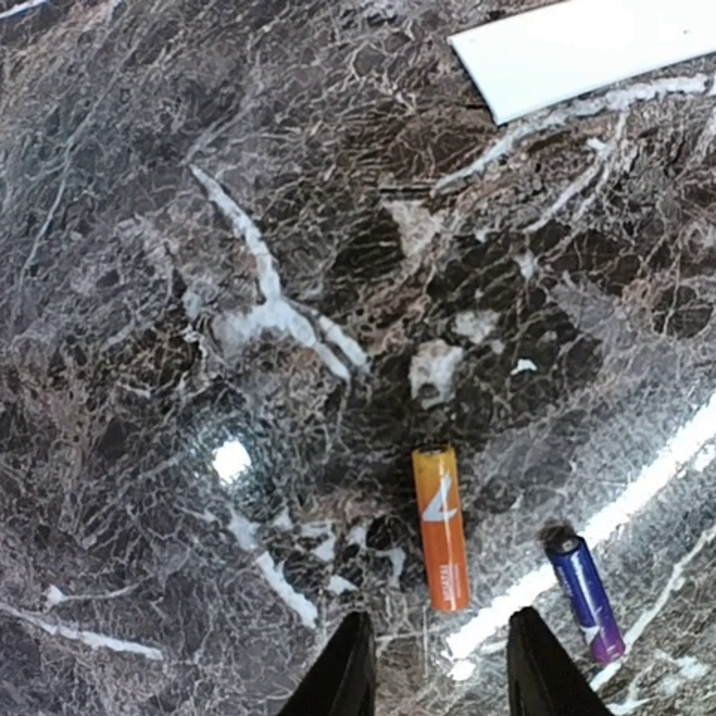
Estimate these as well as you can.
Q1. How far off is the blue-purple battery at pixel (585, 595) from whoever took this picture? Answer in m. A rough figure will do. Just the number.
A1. 0.12

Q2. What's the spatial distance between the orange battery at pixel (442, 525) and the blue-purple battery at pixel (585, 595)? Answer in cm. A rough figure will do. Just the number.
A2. 4

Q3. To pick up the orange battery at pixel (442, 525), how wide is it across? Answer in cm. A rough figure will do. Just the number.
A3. 1

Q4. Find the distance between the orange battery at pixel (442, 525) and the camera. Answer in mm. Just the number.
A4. 118

